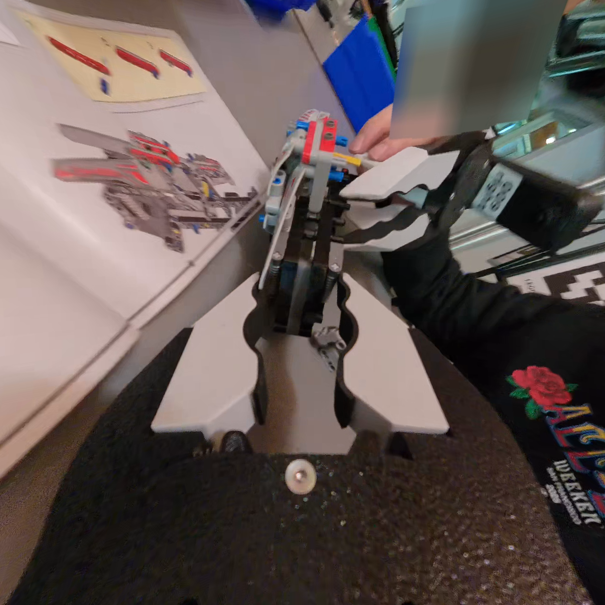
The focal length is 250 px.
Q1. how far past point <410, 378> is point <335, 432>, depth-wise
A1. around 130 millimeters

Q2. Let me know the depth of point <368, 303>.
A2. around 108 millimeters

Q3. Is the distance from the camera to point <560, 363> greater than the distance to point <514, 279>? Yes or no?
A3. no

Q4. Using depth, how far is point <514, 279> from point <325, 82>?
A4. around 684 millimeters

